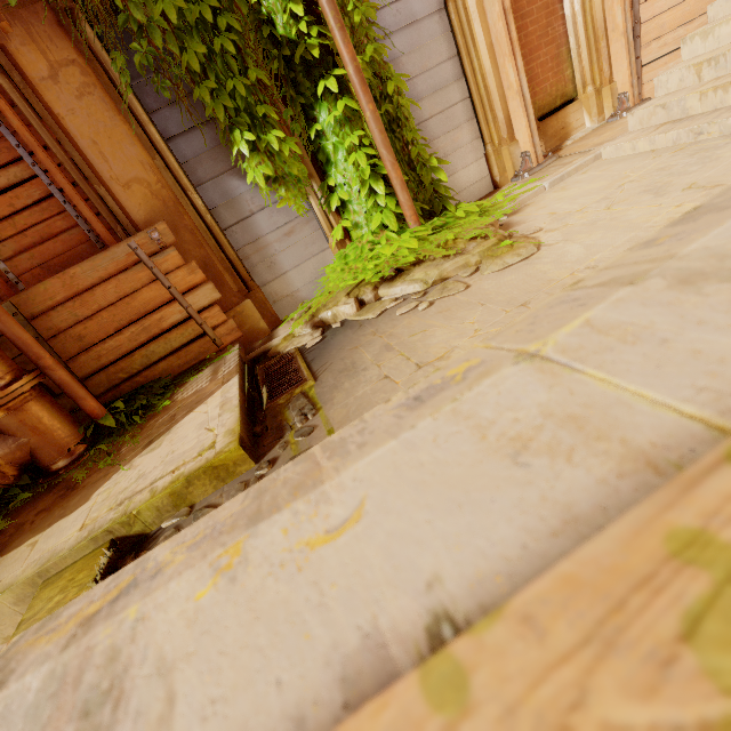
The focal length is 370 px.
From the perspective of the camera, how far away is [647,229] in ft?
9.09

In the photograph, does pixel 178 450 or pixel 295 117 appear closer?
pixel 178 450

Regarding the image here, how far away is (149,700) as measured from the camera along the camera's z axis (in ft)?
0.67

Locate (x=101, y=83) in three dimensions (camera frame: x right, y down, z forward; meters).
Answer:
(-2.69, -2.87, 3.72)

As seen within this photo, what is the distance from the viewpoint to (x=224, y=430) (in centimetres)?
274

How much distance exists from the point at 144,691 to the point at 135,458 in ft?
11.3

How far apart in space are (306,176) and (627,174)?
3.60 metres

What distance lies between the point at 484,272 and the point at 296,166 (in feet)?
8.68

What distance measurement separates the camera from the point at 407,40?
16.1ft

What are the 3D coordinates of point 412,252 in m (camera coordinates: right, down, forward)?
(0.55, -1.32, 4.28)

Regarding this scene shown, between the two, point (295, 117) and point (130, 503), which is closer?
point (130, 503)

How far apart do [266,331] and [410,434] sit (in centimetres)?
490

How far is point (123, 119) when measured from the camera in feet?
12.7

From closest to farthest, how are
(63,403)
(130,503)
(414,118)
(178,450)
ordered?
1. (130,503)
2. (178,450)
3. (63,403)
4. (414,118)

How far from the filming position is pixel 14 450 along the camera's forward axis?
3482 millimetres

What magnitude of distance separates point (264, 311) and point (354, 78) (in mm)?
2879

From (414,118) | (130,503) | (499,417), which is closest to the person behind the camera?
(499,417)

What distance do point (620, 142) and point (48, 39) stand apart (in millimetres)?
6300

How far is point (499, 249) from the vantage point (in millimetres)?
3533

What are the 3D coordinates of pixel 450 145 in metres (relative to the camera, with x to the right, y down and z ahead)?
(1.29, -3.33, 5.54)

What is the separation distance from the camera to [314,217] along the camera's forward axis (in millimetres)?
5070

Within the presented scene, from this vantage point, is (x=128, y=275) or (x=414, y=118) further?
(x=414, y=118)

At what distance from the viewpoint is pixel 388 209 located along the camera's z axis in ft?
15.5
